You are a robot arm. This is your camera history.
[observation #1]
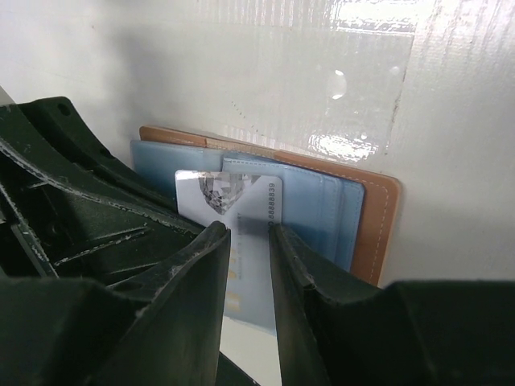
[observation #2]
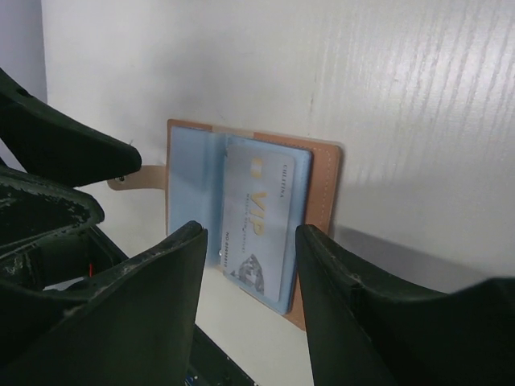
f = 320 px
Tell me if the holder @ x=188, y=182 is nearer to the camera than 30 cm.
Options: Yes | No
Yes
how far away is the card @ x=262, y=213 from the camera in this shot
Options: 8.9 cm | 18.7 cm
18.7 cm
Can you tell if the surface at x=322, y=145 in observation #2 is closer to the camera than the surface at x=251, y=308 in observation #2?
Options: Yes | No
Yes
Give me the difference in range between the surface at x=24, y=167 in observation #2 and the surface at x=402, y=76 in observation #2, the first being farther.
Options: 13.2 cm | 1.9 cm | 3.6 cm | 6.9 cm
6.9 cm
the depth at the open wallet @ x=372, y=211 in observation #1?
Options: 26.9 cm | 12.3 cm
12.3 cm
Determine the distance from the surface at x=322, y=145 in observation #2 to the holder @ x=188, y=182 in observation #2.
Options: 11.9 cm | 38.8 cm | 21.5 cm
11.9 cm
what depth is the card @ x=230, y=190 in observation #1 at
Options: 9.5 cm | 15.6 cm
15.6 cm
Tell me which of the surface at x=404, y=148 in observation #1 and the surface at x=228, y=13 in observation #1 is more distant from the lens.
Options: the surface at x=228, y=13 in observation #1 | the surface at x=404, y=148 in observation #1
the surface at x=228, y=13 in observation #1
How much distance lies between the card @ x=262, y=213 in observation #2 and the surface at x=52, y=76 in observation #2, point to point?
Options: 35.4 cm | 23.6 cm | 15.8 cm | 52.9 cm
52.9 cm
